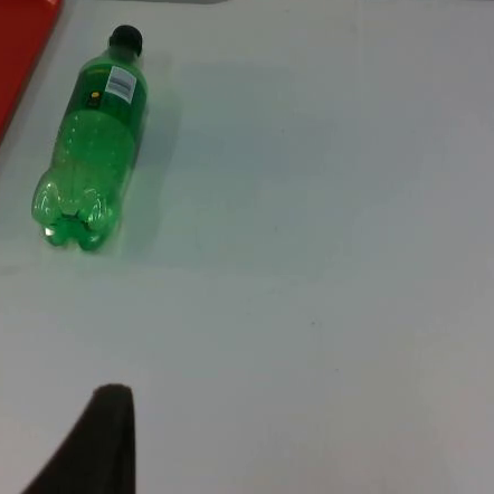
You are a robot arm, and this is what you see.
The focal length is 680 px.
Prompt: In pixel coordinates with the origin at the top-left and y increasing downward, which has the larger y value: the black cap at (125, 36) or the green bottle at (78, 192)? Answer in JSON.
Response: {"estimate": "the green bottle"}

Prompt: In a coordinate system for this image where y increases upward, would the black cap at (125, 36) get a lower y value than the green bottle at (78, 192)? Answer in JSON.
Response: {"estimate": "no"}

